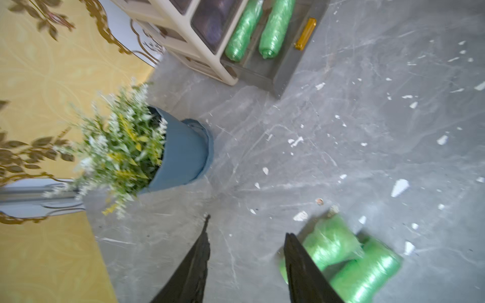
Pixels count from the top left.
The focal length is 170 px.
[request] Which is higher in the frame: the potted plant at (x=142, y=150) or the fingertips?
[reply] The potted plant at (x=142, y=150) is higher in the frame.
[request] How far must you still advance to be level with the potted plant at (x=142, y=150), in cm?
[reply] 12.4 centimeters or so.
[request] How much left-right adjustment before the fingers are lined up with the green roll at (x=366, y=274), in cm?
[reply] That's 14.5 centimeters right.
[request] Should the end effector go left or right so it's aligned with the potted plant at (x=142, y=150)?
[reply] My answer: left.
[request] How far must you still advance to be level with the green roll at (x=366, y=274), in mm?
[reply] Something like 52 millimeters.
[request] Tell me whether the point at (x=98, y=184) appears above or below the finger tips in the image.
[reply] In the image, the point at (x=98, y=184) is above the finger tips.
